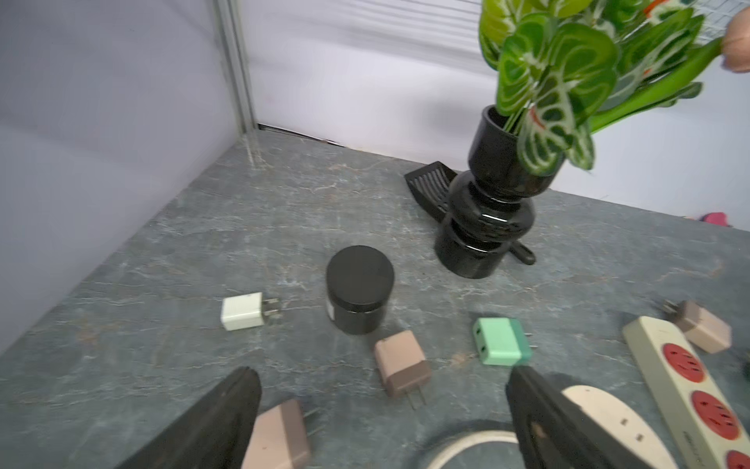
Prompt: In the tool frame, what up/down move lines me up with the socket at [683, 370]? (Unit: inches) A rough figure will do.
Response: Down: 6 in

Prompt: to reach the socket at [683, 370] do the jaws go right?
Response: Yes

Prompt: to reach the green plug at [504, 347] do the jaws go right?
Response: Yes

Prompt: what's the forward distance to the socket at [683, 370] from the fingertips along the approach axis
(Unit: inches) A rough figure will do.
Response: Around 5 in

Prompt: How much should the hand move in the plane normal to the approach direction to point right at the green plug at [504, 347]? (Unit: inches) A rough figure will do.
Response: Right: 5 in and down: 5 in

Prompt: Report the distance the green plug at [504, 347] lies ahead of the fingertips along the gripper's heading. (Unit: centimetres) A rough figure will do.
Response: Around 13 cm

